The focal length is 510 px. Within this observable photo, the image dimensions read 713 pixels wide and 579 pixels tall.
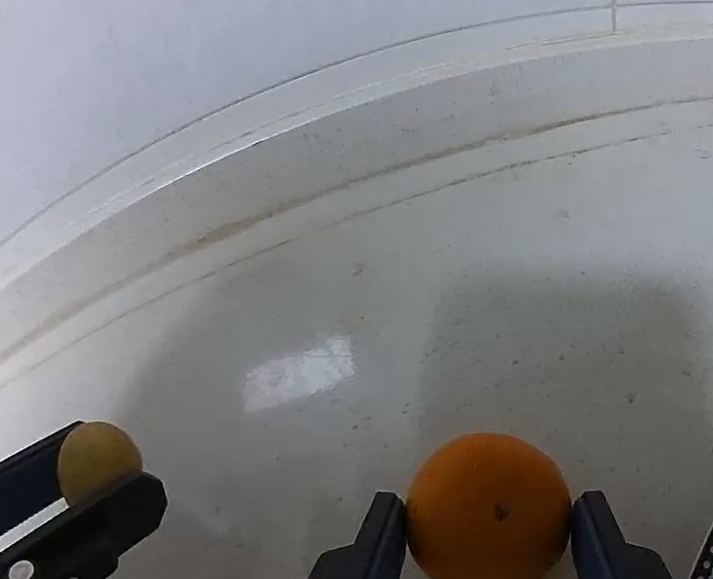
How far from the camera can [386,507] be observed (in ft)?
0.35

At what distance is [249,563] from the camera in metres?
0.14

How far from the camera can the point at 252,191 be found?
0.846ft

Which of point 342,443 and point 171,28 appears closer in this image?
point 342,443

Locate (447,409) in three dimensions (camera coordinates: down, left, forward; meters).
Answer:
(0.038, -0.028, 0.156)

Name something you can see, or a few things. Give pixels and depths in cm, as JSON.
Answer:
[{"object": "orange", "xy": [487, 516], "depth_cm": 9.9}]

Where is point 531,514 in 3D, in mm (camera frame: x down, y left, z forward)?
(48, -36, 98)

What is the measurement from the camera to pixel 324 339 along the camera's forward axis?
0.20 metres

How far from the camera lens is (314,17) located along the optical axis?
219 mm

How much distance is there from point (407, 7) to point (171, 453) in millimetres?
218

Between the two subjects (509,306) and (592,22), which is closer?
(509,306)

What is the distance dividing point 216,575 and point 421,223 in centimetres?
16.3

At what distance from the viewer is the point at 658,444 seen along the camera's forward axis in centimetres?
12.3

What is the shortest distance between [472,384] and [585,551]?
0.251ft

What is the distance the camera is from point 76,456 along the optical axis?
4.76 inches

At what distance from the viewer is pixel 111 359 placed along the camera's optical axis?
0.24 m

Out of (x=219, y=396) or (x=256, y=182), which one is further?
(x=256, y=182)

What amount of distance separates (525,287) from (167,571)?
16.4 cm
